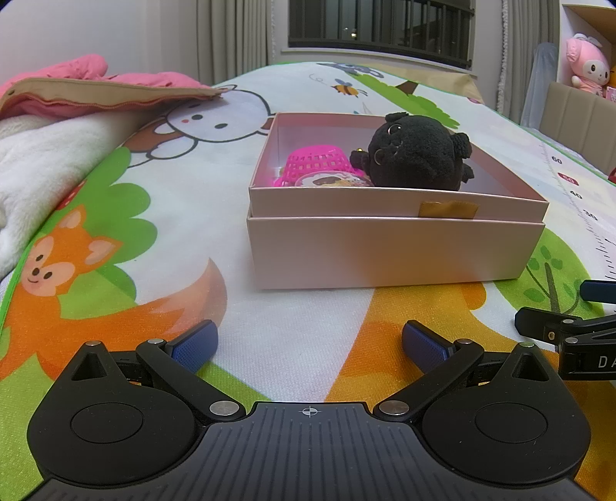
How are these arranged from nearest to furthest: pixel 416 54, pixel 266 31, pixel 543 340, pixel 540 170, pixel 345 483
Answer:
1. pixel 345 483
2. pixel 543 340
3. pixel 540 170
4. pixel 266 31
5. pixel 416 54

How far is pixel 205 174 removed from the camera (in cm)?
28.7

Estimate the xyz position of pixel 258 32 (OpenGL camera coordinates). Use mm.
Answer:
(-329, 1445, -1452)

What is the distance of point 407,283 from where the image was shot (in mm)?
174

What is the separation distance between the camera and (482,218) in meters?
0.15

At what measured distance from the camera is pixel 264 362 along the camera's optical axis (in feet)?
0.43

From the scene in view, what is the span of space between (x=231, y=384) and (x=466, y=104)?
2.768 feet

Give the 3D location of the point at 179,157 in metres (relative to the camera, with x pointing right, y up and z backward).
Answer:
(-0.152, 0.114, -0.302)

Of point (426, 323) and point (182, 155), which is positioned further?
point (182, 155)

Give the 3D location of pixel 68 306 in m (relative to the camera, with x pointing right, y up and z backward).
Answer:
(-0.168, -0.036, -0.146)

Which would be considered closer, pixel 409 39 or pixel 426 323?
pixel 426 323

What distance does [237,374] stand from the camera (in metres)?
0.12

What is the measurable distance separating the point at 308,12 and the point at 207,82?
86.7 centimetres

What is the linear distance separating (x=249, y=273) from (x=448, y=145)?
0.16m

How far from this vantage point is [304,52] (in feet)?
5.35

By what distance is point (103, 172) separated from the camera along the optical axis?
0.26 meters

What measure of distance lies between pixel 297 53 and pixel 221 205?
1.92m

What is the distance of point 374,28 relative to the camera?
61.87 inches

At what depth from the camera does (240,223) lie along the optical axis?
0.23m

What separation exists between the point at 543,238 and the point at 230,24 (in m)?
2.04

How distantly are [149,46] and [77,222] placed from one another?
4.158ft

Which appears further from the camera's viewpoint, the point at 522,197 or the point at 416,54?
the point at 416,54

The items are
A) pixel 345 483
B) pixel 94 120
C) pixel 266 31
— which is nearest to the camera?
pixel 345 483
